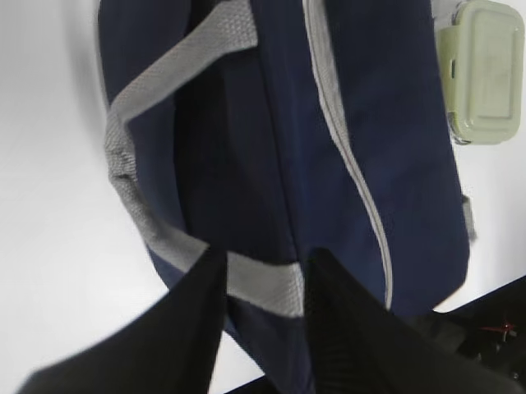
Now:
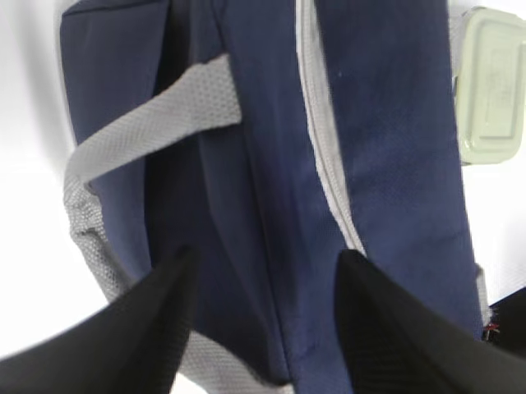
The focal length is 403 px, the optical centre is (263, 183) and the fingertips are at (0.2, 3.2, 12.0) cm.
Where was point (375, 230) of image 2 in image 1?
[371, 155]
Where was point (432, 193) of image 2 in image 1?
[422, 121]
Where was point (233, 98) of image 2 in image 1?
[251, 25]
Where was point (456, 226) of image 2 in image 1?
[442, 152]
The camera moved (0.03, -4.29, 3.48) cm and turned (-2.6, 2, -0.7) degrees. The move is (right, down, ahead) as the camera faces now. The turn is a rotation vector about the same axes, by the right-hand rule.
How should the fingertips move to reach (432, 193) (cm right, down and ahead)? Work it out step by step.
In image 1: (422, 121)
Lens distortion: small
Corrected for the turn = (422, 121) rotated by (2.6, -2, 0.7) degrees = (408, 105)
Shift in y = 105 - 193 = -88 px
Pixels from centre = 105 - 183 = -78 px
Depth = (focal length · move down - pixels from centre · move ahead) / shift = (403 · (-4.29) - (-78) · 3.48) / (-88) = (-1728.87 - (-271.44)) / (-88) = -1457.43 / (-88) = 16.6 cm
Right of the camera = (x - centre x) · depth / focal length = (432 - 263) · 16.6 / 403 = 7.0 cm
Down from the camera = (y - centre y) · depth / focal length = (193 - 183) · 16.6 / 403 = 0.4 cm
From the fingertips = (right, down, depth) - fingertips = (7.0, 0.4, 16.6) - (0.2, 3.2, 12.0) = (6.8, -2.8, 4.6) cm
Between the fingers? no
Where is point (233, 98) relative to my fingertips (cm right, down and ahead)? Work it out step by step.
In image 1: (251, 25)
Lens distortion: small
Corrected for the turn = (251, 25) rotated by (2.6, -2, 0.7) degrees = (239, 3)
Shift in y = 3 - 98 = -95 px
Pixels from centre = 3 - 183 = -180 px
Depth = (focal length · move down - pixels from centre · move ahead) / shift = (403 · (-4.29) - (-180) · 3.48) / (-95) = (-1728.87 - (-626.4)) / (-95) = -1102.47 / (-95) = 11.6 cm
Right of the camera = (x - centre x) · depth / focal length = (233 - 263) · 11.6 / 403 = -0.9 cm
Down from the camera = (y - centre y) · depth / focal length = (98 - 183) · 11.6 / 403 = -2.4 cm
From the fingertips = (right, down, depth) - fingertips = (-0.9, -2.4, 11.6) - (0.2, 3.2, 12.0) = (-1.1, -5.6, -0.4) cm
Between the fingers? no
